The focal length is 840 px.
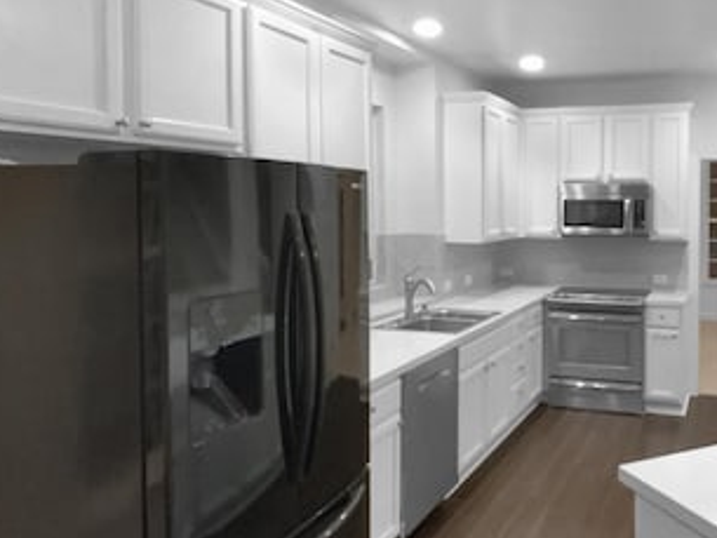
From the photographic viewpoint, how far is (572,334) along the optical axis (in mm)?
6444

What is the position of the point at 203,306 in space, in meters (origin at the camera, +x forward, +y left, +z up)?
(1.93, 0.34, -0.09)

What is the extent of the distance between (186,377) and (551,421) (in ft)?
15.4

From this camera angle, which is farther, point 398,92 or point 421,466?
point 398,92

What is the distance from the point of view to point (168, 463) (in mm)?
1826

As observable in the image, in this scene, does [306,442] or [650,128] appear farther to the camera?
[650,128]

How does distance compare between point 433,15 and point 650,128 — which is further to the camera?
point 650,128

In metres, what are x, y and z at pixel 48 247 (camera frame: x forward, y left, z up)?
(1.94, 0.67, 0.04)

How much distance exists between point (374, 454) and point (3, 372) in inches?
66.4

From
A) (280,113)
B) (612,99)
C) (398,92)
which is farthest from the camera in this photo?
(612,99)

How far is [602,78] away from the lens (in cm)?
699

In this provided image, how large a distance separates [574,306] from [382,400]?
11.3 feet

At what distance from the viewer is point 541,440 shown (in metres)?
5.59

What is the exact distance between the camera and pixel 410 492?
372 cm

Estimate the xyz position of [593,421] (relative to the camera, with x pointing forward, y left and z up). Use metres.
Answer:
(6.05, -1.74, -1.13)

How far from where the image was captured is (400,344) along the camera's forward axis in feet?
13.4

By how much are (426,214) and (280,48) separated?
2.48 metres

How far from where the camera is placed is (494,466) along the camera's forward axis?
16.6ft

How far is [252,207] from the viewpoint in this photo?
2.12 meters

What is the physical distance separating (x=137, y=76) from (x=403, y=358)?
168cm

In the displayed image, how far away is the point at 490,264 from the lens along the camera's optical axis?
708 cm

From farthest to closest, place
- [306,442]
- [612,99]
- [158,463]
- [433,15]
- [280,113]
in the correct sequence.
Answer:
[612,99] > [433,15] > [280,113] > [306,442] > [158,463]

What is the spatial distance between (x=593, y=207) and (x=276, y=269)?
483cm
